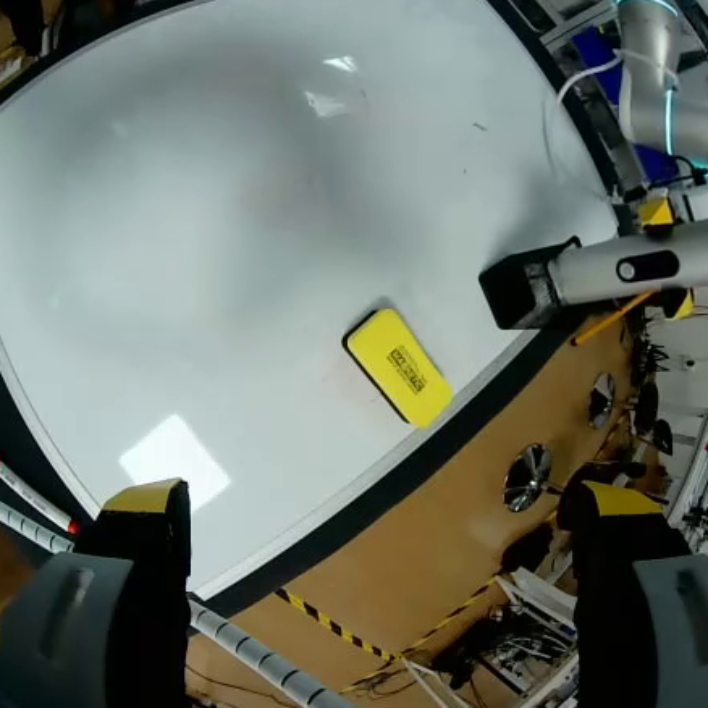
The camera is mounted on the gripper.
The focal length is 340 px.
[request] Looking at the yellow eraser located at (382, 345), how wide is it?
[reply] 5.0 cm
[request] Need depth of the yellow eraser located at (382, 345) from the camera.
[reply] 28.5 cm
